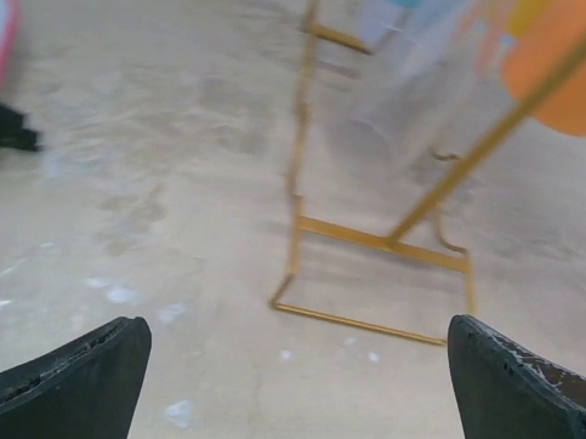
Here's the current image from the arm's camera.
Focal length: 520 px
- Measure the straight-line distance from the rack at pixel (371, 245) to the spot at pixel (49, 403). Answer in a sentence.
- Measured point to point, the rack at pixel (371, 245) and the spot at pixel (49, 403) are 0.322 metres apart.
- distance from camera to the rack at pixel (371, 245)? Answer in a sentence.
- The depth at the rack at pixel (371, 245) is 0.400 metres.
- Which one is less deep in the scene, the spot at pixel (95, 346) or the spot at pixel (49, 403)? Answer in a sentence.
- Of the spot at pixel (95, 346) and the spot at pixel (49, 403), nearest the camera position is the spot at pixel (49, 403).
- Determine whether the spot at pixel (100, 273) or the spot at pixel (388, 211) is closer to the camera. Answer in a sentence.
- Checking the spot at pixel (100, 273) against the spot at pixel (388, 211), the one with less depth is the spot at pixel (100, 273).
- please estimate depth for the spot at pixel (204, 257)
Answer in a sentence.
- The spot at pixel (204, 257) has a depth from the camera of 0.400 metres.
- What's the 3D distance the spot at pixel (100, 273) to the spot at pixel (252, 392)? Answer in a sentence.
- The estimated distance from the spot at pixel (252, 392) to the spot at pixel (100, 273) is 0.135 metres.
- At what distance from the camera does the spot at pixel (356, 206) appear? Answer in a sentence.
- Looking through the camera, the spot at pixel (356, 206) is about 0.473 metres away.
